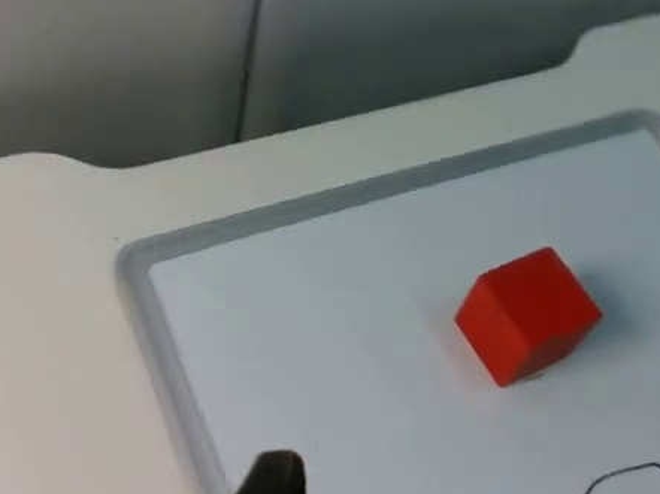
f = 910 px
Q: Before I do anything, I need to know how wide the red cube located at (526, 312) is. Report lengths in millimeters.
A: Looks like 66 mm.
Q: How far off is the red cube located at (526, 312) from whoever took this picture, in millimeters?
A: It's 475 mm away.
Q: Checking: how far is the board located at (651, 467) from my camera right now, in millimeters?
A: 495 mm or so.
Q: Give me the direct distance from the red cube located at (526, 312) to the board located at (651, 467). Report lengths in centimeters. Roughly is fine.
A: Somewhere around 11 cm.
